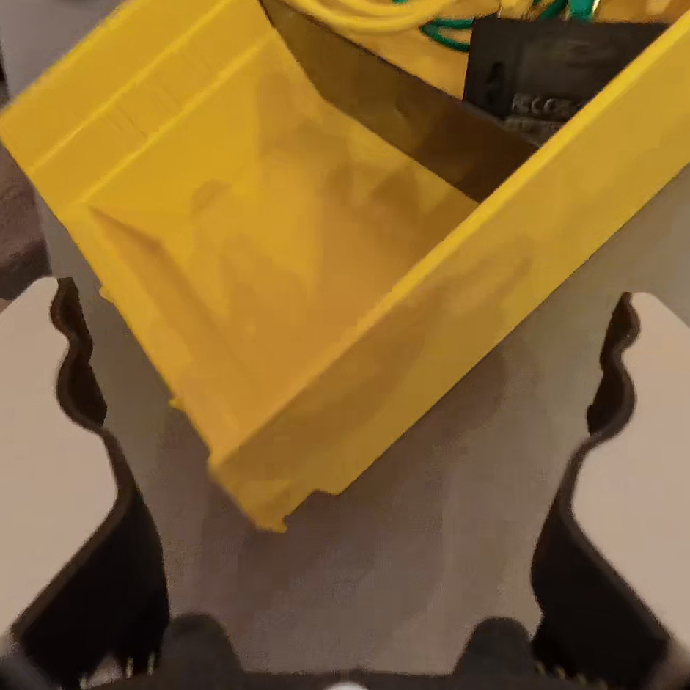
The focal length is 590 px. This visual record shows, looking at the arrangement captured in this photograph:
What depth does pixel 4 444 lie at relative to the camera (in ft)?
0.263

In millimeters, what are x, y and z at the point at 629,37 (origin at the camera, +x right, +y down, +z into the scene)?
(98, -107, 200)

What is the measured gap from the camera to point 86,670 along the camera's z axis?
0.226 feet

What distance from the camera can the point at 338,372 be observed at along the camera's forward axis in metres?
0.163

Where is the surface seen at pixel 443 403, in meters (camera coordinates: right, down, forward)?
(0.040, 0.023, 0.243)

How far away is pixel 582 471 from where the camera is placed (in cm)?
7.8

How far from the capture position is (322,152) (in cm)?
31.4

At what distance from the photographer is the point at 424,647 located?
210 mm

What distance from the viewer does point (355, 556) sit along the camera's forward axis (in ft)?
0.759

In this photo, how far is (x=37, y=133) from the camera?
260 mm

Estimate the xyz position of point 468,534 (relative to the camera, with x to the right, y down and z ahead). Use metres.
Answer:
(0.045, 0.068, 0.220)

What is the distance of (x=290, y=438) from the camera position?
172mm
